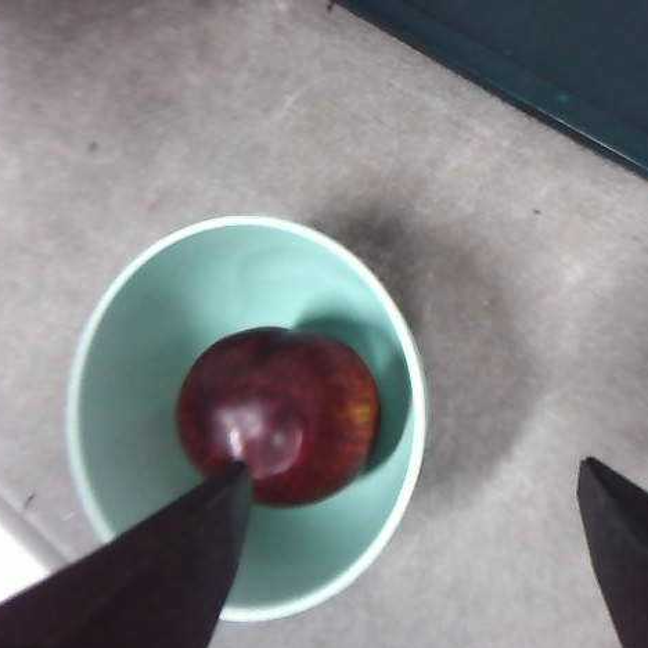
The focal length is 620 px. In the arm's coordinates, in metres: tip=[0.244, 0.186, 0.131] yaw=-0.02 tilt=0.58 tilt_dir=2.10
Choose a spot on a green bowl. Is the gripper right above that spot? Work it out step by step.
Green bowl: at (226, 276)
Where the gripper would land: (507, 446)
Error right in the picture ≈ -0.096 m
Error up in the picture ≈ 0.059 m
Picture right, in the arm's axes = (cos(yaw), sin(yaw)) = (cos(-0.02), sin(-0.02)) = (1.000, -0.020)
Picture up, in the arm's axes = (-sin(yaw), cos(yaw)) = (0.020, 1.000)
Move = error right * picture right + error up * picture up = -0.096 * (1.000, -0.020) + 0.059 * (0.020, 1.000) = (-0.095, 0.061) m
New position = tip + move = (0.244, 0.186) + (-0.095, 0.061) = (0.149, 0.247) m
Length of the move = sqrt((-0.095)^2 + 0.061^2) = 0.113 m
Lined up (within 0.02 m)? 0.113 >= 0.02, so no
